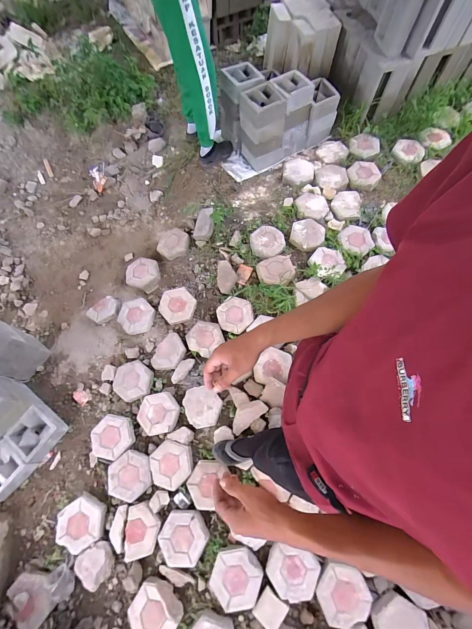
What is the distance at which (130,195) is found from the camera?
1962mm

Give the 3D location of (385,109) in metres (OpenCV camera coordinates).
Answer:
(1.106, -1.515, 2.072)

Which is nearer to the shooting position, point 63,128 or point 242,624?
point 242,624

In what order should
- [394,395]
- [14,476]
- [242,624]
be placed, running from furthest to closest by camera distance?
1. [14,476]
2. [242,624]
3. [394,395]

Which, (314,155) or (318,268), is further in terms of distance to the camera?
(314,155)

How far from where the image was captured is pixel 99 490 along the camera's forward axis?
137.4cm

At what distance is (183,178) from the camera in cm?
187.3

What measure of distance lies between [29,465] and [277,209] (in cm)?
195.1

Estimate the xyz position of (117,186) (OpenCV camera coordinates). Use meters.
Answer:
(-0.841, -0.909, 1.990)

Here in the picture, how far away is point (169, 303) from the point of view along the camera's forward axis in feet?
5.269

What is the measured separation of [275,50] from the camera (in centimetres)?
213.9

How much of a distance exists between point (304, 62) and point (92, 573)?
3.119 m

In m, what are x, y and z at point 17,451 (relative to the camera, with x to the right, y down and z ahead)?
(-1.064, 0.668, 1.360)

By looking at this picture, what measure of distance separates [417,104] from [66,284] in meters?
2.770

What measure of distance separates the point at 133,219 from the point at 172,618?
6.869ft

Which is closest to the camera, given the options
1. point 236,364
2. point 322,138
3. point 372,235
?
point 236,364

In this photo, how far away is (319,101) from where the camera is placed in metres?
1.878

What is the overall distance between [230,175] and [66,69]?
1.145 meters

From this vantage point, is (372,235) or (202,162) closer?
(372,235)

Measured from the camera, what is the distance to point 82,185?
2.005 m

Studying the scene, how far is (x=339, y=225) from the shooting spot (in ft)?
5.820

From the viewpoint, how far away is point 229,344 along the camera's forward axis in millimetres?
498

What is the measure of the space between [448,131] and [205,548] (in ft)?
10.034
